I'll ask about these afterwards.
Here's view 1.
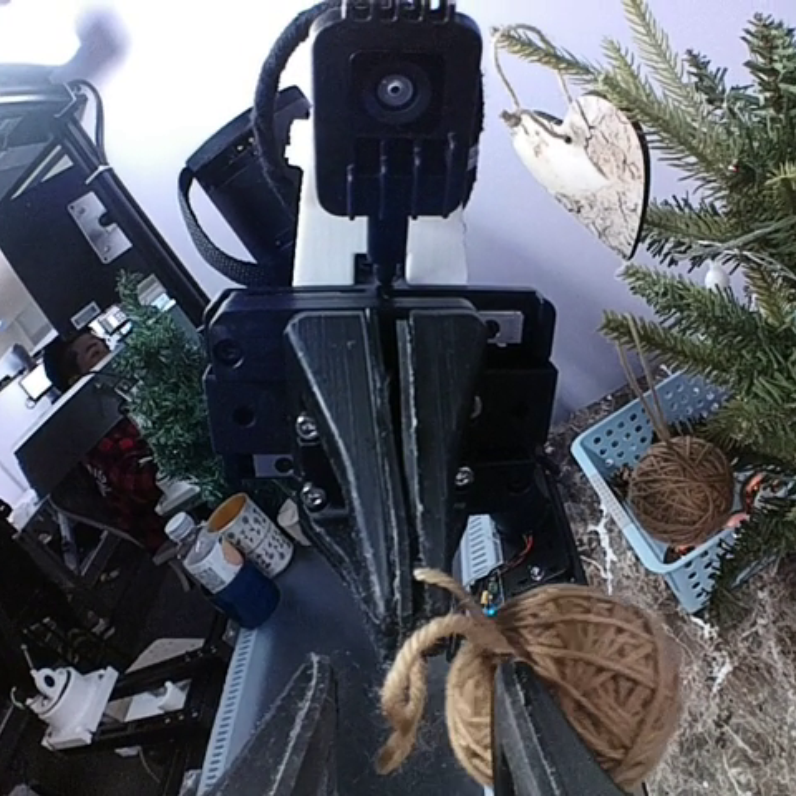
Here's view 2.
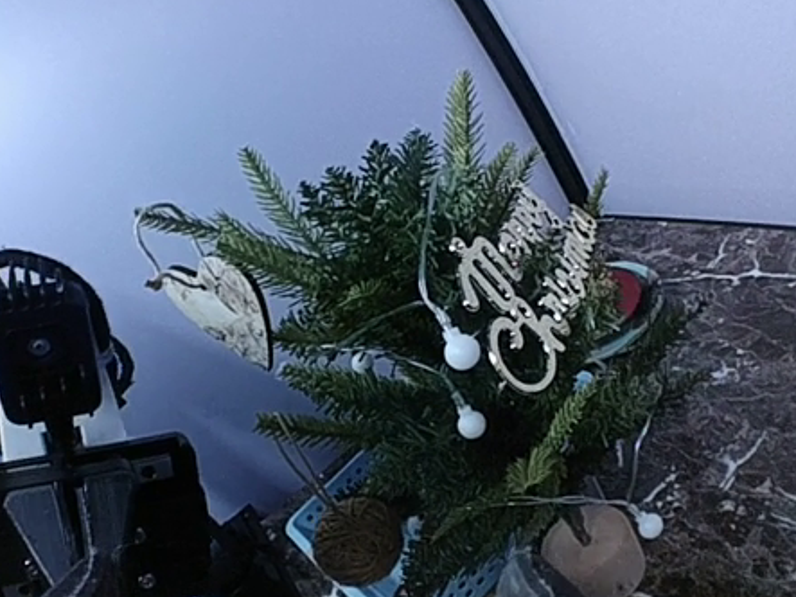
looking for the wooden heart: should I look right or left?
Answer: left
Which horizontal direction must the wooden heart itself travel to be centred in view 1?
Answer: left
